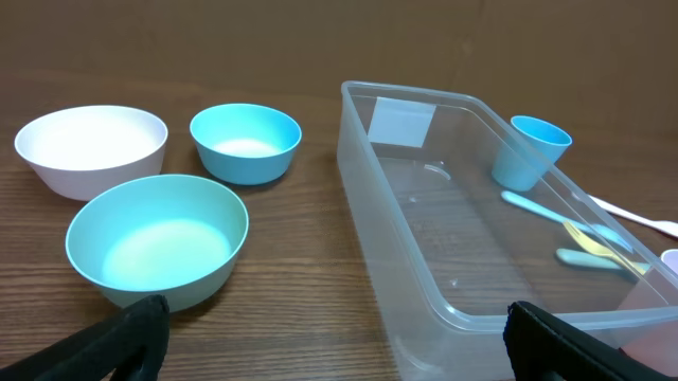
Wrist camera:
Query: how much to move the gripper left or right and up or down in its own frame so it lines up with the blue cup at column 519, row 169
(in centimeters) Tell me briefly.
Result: Move 18.5 cm to the right and 6.3 cm down.
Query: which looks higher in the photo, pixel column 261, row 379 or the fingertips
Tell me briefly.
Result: In the photo, the fingertips appear higher than pixel column 261, row 379.
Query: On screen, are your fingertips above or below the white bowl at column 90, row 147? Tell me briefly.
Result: In the frame, the fingertips are below the white bowl at column 90, row 147.
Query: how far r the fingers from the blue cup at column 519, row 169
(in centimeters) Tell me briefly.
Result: Approximately 32.4 cm.
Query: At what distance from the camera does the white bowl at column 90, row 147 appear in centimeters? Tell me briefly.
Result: That's 35.3 cm.
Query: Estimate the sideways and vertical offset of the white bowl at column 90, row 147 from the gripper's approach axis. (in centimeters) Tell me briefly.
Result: You'd move 25.9 cm to the left and 4.2 cm down.
